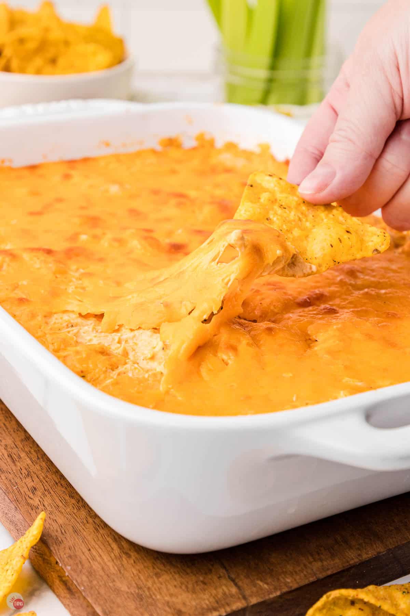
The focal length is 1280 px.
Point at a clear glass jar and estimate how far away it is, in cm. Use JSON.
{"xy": [276, 80], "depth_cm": 91.8}
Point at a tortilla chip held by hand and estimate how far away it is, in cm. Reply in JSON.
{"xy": [310, 223], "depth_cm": 49.8}
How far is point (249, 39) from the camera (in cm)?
92.3
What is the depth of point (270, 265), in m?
0.461
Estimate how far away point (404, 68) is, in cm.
50.8
